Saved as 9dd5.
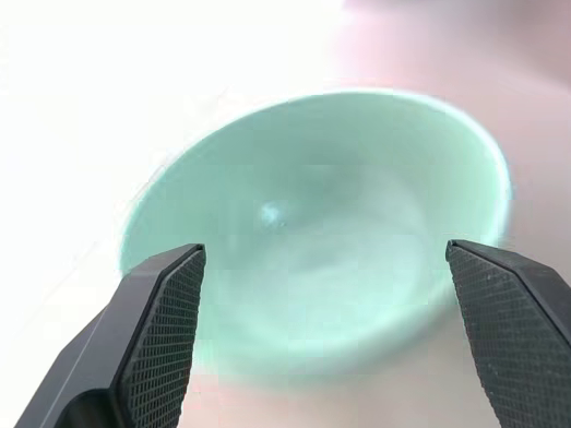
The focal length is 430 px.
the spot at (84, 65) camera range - 16.1in
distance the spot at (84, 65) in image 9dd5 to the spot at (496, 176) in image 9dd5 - 15.6in
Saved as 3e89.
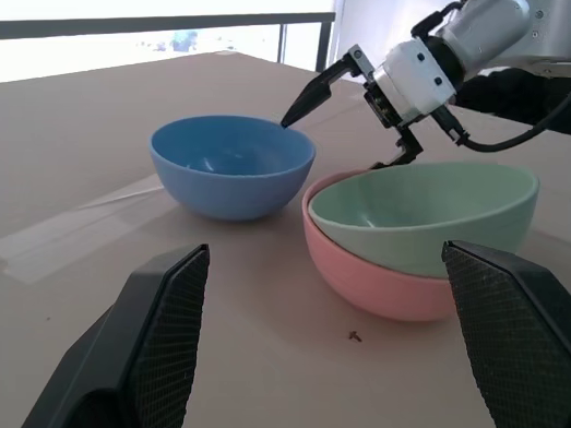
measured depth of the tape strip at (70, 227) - 13.7in
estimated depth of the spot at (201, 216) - 14.6in
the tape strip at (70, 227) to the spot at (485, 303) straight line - 13.4in
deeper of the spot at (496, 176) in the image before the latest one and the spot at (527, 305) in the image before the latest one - the spot at (496, 176) in the image before the latest one
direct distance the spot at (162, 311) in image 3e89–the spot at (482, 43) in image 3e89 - 13.4in
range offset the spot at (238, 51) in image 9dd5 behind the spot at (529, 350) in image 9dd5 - 10.3in
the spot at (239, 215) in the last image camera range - 13.8in
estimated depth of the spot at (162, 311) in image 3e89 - 2.8in
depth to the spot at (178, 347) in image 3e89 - 3.1in
